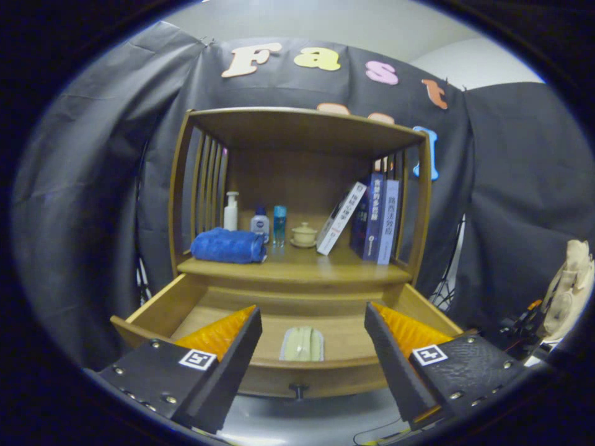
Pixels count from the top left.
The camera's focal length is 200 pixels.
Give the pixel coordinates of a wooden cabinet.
(x=299, y=139)
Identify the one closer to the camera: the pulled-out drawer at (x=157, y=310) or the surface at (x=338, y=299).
The pulled-out drawer at (x=157, y=310).
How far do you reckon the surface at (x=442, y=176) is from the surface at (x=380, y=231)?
64 cm.
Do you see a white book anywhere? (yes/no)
Yes.
